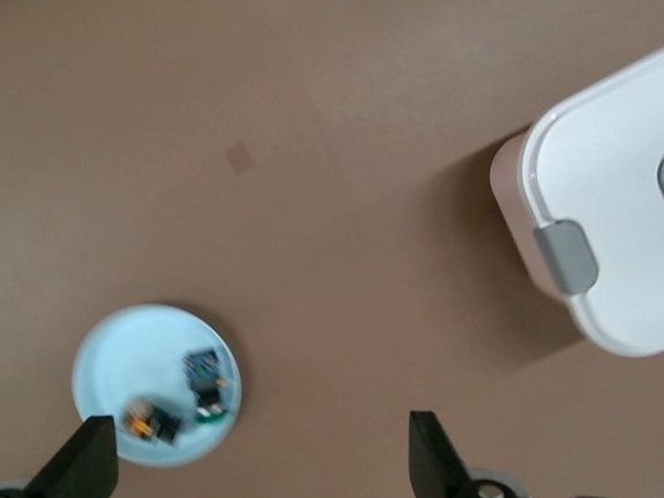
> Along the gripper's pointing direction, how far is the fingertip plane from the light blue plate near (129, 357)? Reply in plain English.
For the fingertips to be even with the light blue plate near (129, 357), the arm must advance 39.2 centimetres.
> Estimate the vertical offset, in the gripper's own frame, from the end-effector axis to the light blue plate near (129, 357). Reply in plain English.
For the arm to point straight at the light blue plate near (129, 357), its up/down shift in the gripper's frame is 11.4 centimetres down.
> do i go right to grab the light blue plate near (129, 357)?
nope
